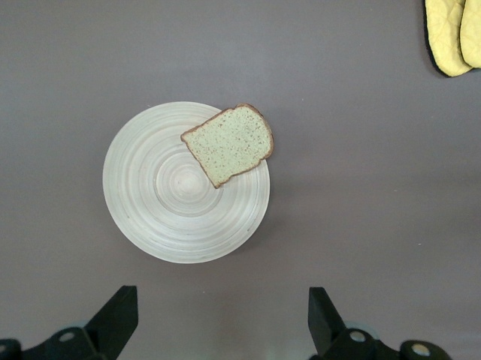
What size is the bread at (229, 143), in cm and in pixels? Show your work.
True size ≈ 14.1 cm
Opposite edges: (198, 161), (267, 123)
Size in pixels = √((267 − 198)² + (161 − 123)²) = 79 px
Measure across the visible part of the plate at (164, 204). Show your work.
True size ≈ 29.9 cm
Opposite edges: (127, 123), (238, 246)
Size in pixels = √((238 − 127)² + (246 − 123)²) = 166 px
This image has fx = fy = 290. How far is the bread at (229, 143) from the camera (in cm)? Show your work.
Depth = focal length × true size / size in pixels = 290 × 14.1 / 79 = 51.8 cm
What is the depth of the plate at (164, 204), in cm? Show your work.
Depth = focal length × true size / size in pixels = 290 × 29.9 / 166 = 52.2 cm
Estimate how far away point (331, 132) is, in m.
0.546
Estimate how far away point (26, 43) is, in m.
0.503
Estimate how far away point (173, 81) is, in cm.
52.4
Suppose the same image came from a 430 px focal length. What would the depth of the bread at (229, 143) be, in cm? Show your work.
Depth = focal length × true size / size in pixels = 430 × 14.1 / 79 = 76.7 cm
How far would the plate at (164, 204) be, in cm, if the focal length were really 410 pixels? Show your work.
Depth = focal length × true size / size in pixels = 410 × 29.9 / 166 = 73.8 cm
